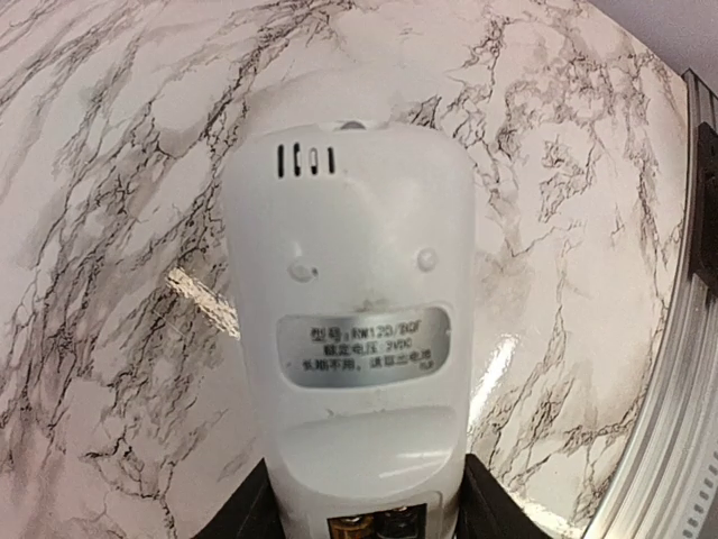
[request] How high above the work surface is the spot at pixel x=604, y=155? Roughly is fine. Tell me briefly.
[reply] Relative to the work surface, the height of the spot at pixel x=604, y=155 is 0.00 m.
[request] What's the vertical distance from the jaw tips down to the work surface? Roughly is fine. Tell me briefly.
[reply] The fingertips are 0.07 m off the work surface.
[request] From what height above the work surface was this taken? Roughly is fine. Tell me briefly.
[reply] The camera is 0.17 m above the work surface.
